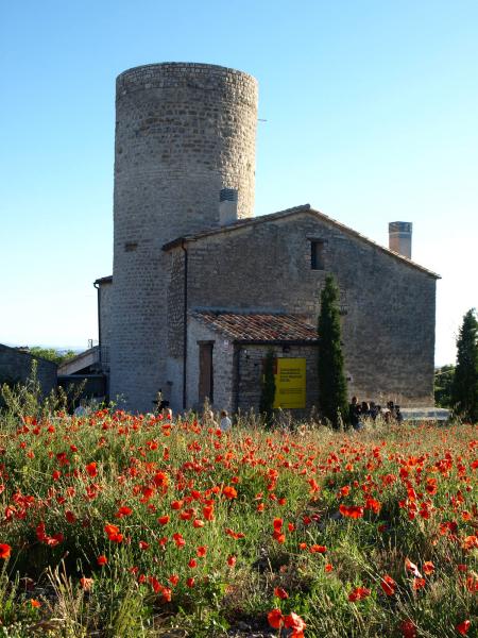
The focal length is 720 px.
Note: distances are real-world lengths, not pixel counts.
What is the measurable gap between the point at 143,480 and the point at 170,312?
15170 millimetres

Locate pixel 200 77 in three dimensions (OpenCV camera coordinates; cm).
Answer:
(-114, -709, 2108)

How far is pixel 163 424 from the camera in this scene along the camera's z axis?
306 inches

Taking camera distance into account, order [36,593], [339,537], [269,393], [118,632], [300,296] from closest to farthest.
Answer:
[118,632]
[36,593]
[339,537]
[269,393]
[300,296]

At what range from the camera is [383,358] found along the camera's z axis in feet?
69.0

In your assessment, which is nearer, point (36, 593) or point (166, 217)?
point (36, 593)

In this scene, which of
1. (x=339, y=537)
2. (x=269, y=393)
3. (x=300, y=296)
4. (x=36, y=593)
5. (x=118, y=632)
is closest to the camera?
(x=118, y=632)

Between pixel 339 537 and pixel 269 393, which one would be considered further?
pixel 269 393

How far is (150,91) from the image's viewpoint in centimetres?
2131

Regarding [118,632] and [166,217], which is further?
[166,217]

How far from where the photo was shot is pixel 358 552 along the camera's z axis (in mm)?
4922

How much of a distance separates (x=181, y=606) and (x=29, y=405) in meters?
4.49

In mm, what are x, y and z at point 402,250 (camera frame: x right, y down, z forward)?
(5348, -2247, 23578)

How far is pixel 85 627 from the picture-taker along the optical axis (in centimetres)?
354

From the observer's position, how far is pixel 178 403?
1994 centimetres

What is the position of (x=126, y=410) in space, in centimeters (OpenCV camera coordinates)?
(-331, 271, 2123)

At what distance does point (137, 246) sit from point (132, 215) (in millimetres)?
985

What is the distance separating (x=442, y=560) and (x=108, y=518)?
7.59 feet

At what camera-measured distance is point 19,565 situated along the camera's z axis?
15.9 ft

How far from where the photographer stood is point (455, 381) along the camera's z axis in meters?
19.8

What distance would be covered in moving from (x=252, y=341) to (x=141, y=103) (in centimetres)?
903

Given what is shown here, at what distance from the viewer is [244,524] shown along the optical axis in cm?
557

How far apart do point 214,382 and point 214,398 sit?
39cm
